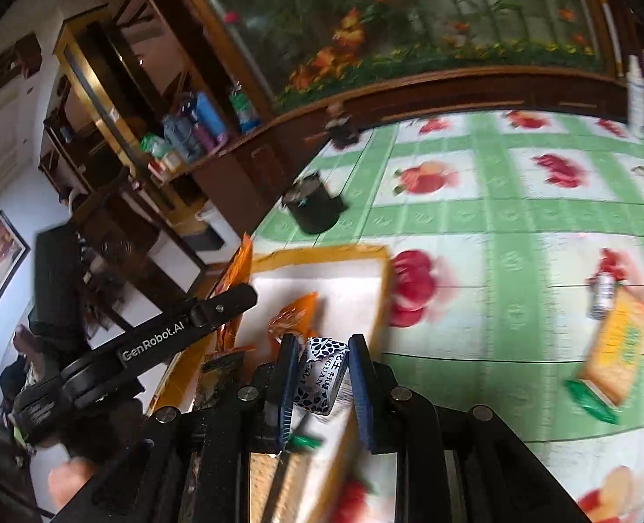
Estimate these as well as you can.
the orange snack @ (293,317) z-depth: 246 millimeters
the green fruit-print tablecloth @ (501,212) range from camera: 247 millimeters
small blue-and-white patterned packet in view: true
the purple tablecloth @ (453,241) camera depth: purple tablecloth not found
